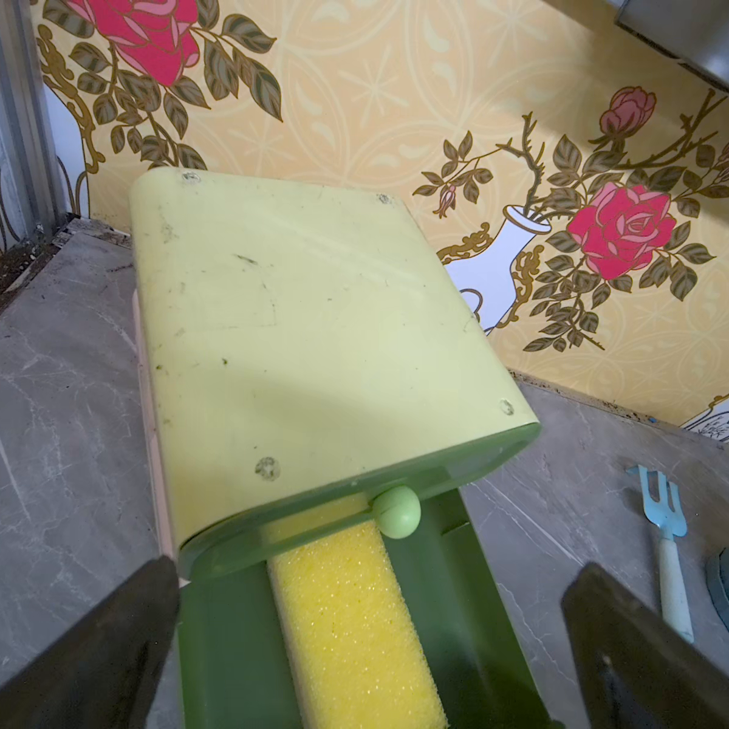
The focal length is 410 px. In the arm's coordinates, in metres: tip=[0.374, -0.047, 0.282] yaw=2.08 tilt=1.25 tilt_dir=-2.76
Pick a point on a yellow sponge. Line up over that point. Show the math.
Yellow sponge: pixel (362, 677)
Where the gripper would land: (219, 699)
Gap right in the image ≈ 0.065 m
Gap up in the image ≈ 0.004 m
Image right, in the arm's axes = (cos(yaw), sin(yaw)) = (cos(2.08), sin(2.08)) = (-0.487, 0.873)
Image up, in the arm's axes = (-sin(yaw), cos(yaw)) = (-0.873, -0.487)
Move = gap right × image right + gap up × image up = 0.065 × (-0.487, 0.873) + 0.004 × (-0.873, -0.487) = (-0.035, 0.055) m
Goal = tip + move = (0.374, -0.047) + (-0.035, 0.055) = (0.339, 0.008) m
Length of the move = √((-0.035)² + 0.055²) = 0.065 m
Lined up before the move (within 0.02 m)? 0.065 ≥ 0.02, so no
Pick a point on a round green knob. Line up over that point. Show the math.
Round green knob: pixel (395, 507)
Where the gripper would land: (219, 699)
Gap right in the image ≈ 0.047 m
Gap up in the image ≈ 0.058 m
Image right, in the arm's axes = (cos(yaw), sin(yaw)) = (cos(2.08), sin(2.08)) = (-0.487, 0.873)
Image up, in the arm's axes = (-sin(yaw), cos(yaw)) = (-0.873, -0.487)
Move = gap right × image right + gap up × image up = 0.047 × (-0.487, 0.873) + 0.058 × (-0.873, -0.487) = (-0.074, 0.013) m
Goal = tip + move = (0.374, -0.047) + (-0.074, 0.013) = (0.300, -0.034) m
Length of the move = √((-0.074)² + 0.013²) = 0.075 m
Lined up before the move (within 0.02 m)? 0.075 ≥ 0.02, so no
